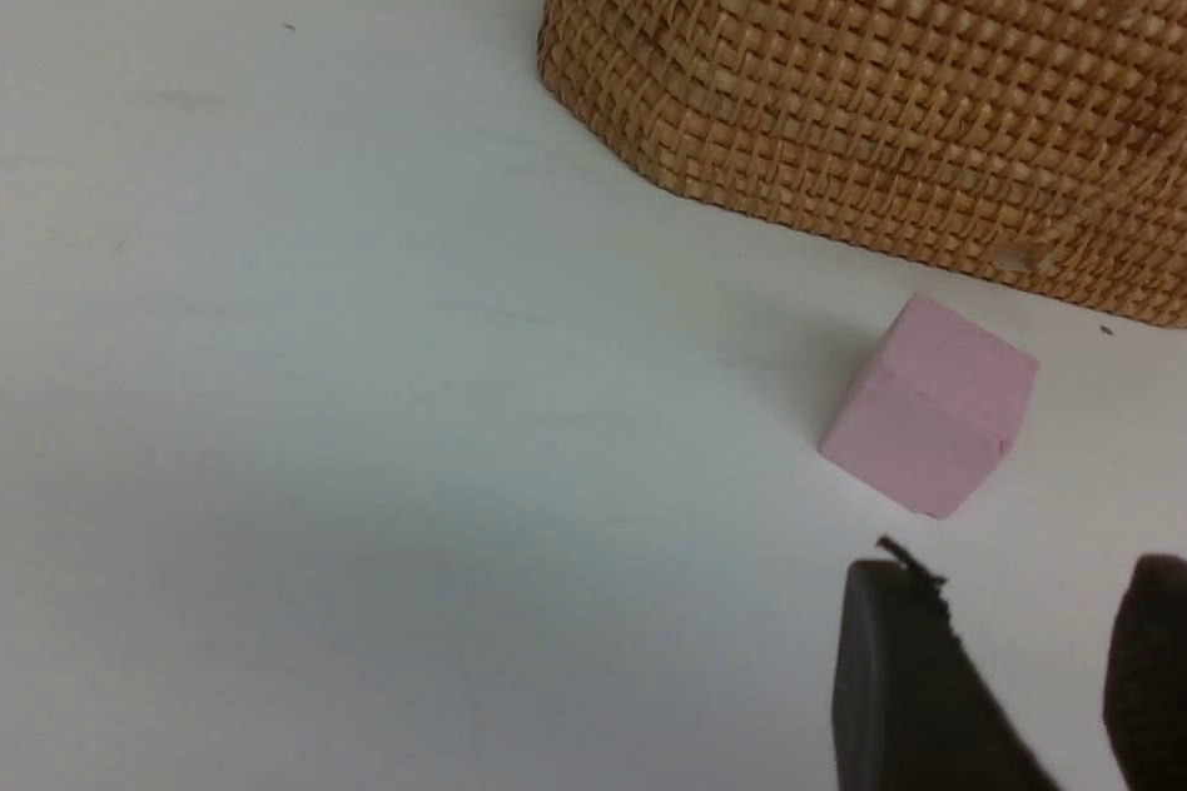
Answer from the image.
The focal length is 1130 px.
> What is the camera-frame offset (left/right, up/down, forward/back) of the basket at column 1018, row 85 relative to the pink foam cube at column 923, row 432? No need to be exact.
0.04 m right; 0.09 m up; 0.04 m forward.
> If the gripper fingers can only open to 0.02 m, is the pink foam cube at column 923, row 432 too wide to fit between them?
Yes.
